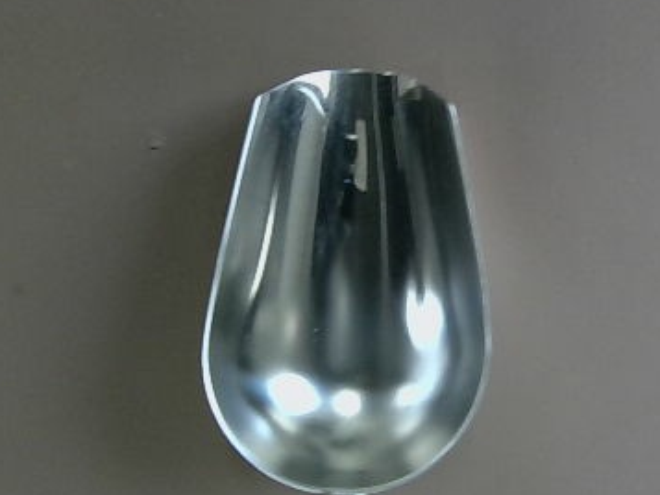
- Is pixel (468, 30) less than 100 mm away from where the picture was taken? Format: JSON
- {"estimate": false}
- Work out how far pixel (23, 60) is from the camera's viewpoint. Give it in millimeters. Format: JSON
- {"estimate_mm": 303}
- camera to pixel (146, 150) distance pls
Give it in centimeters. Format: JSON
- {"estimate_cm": 30.4}
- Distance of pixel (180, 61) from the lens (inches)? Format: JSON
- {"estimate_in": 11.7}
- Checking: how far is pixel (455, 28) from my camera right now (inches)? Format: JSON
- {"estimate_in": 11.2}
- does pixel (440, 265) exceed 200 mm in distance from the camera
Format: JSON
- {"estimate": true}
